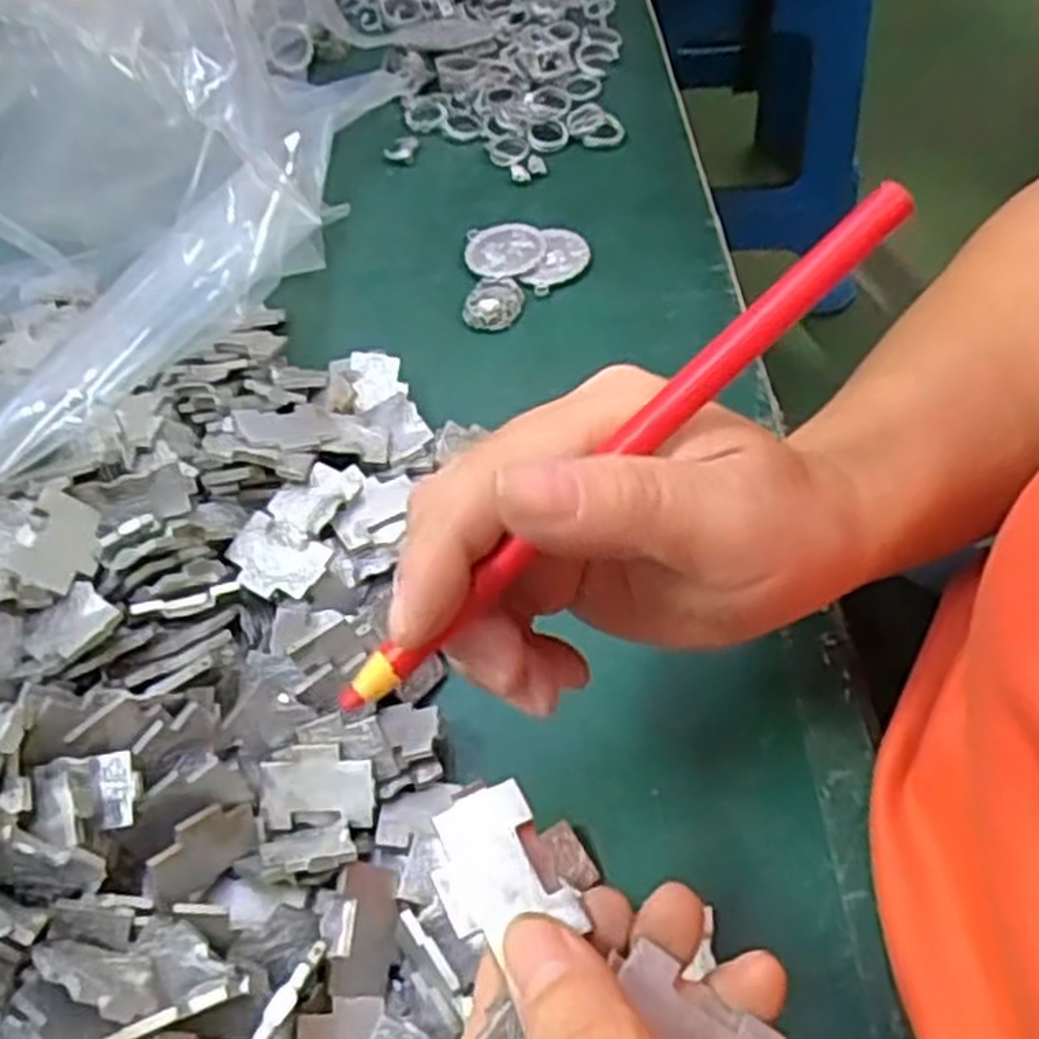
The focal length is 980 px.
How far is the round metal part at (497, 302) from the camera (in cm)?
42.9
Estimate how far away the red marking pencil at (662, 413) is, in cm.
21.0
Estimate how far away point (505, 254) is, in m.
0.444
